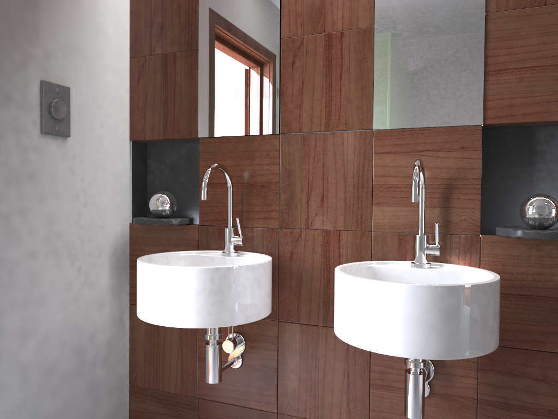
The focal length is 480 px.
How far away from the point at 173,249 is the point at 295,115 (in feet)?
2.21

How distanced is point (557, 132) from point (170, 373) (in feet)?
5.06

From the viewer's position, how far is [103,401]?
1.77 metres

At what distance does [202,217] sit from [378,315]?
844mm

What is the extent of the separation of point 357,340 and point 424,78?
0.80 metres

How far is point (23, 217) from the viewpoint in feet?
4.72

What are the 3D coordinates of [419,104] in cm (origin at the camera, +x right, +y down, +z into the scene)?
(42, -32, 145)

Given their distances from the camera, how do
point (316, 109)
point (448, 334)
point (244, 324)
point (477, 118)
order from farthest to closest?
point (244, 324), point (316, 109), point (477, 118), point (448, 334)

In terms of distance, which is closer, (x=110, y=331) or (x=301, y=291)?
(x=301, y=291)

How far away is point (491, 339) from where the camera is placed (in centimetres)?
112

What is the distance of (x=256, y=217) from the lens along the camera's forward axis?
1672mm

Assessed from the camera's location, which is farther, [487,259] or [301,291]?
[301,291]

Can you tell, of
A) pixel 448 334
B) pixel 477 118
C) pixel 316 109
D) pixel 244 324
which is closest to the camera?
pixel 448 334

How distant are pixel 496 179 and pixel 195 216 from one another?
1085 millimetres

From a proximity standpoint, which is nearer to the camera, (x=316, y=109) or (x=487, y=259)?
(x=487, y=259)

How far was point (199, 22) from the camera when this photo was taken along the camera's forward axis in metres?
1.74

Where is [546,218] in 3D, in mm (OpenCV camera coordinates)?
(713, 24, 1286)

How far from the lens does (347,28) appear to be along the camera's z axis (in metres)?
1.54

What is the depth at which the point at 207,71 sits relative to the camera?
1.73 metres

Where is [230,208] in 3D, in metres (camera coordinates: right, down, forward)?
(-0.17, 0.00, 1.65)

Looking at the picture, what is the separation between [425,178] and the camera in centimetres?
146

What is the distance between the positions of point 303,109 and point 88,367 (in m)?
1.16

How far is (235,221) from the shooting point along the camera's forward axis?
1703 mm
